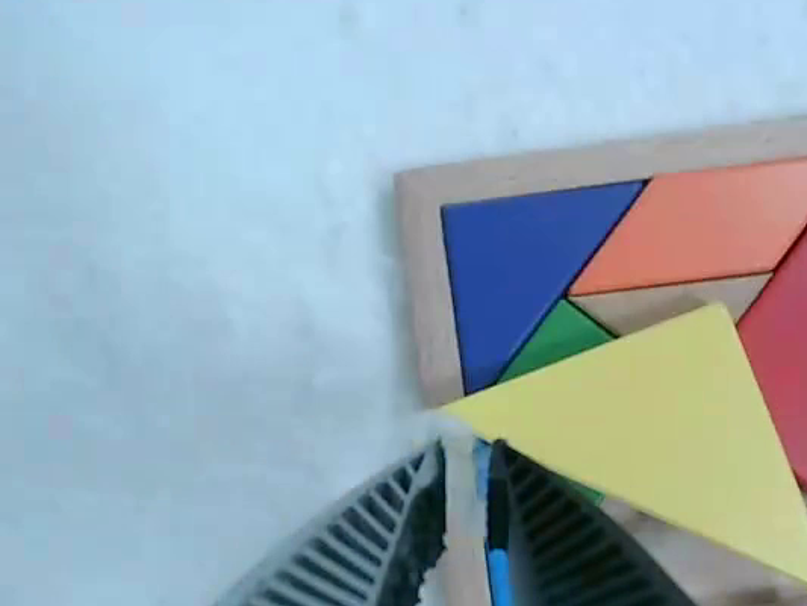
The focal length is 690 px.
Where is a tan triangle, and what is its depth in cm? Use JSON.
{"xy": [627, 311], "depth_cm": 14.6}
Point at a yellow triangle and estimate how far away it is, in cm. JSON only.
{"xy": [654, 417], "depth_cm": 14.0}
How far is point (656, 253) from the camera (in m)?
0.146
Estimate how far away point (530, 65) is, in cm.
15.2
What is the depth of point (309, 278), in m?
0.153
